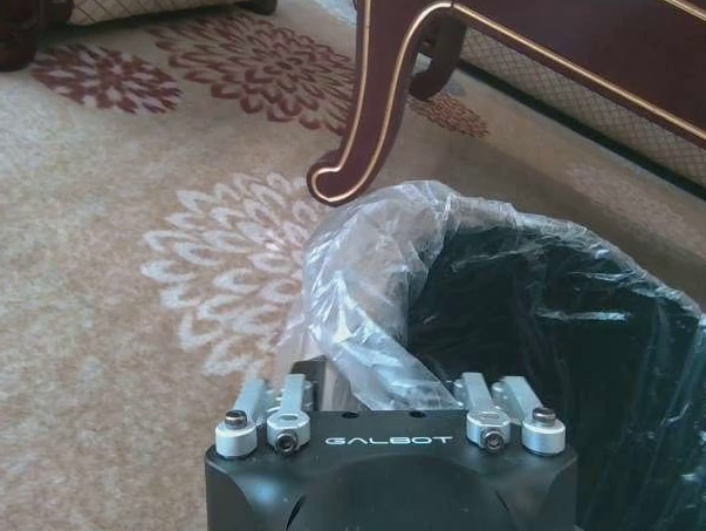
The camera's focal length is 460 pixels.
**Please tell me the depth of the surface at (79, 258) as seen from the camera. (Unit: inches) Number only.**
18.2

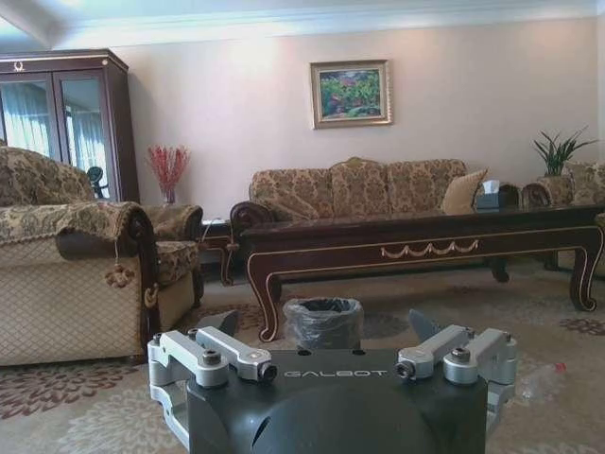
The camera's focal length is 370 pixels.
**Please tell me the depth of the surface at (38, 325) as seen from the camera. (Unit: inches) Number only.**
57.0

